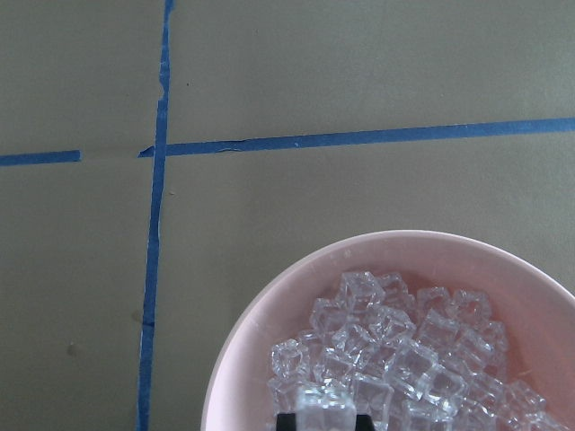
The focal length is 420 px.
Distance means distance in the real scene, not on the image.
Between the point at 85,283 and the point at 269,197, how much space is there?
0.537 feet

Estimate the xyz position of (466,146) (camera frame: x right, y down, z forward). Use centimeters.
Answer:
(13.4, -5.1, 31.3)

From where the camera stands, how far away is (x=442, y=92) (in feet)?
1.061

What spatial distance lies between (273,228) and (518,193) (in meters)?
0.182

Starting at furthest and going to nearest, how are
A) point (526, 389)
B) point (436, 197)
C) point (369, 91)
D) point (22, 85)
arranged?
1. point (22, 85)
2. point (369, 91)
3. point (436, 197)
4. point (526, 389)

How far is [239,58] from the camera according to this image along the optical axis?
0.355 m

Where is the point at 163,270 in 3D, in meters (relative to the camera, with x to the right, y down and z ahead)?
(-0.098, 0.045, 0.327)

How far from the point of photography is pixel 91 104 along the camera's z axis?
0.367 meters

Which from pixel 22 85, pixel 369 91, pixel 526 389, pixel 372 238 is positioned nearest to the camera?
pixel 372 238

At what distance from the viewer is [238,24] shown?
1.186 feet

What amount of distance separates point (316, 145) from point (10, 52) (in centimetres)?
30.9

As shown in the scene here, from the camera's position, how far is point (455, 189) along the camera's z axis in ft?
1.009

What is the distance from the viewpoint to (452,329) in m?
0.248

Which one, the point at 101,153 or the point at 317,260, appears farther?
the point at 101,153

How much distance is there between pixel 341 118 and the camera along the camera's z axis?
1.086 ft

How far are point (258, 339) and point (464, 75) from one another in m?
0.252

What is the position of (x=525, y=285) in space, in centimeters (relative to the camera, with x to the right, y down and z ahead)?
(11.8, 3.5, 20.7)

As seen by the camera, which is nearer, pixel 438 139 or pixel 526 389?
pixel 526 389

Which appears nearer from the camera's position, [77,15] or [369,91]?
[369,91]

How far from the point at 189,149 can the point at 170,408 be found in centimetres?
20.0

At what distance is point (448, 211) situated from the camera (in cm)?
30.5

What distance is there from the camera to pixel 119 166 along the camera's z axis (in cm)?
35.1

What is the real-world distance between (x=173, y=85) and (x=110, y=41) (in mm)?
80
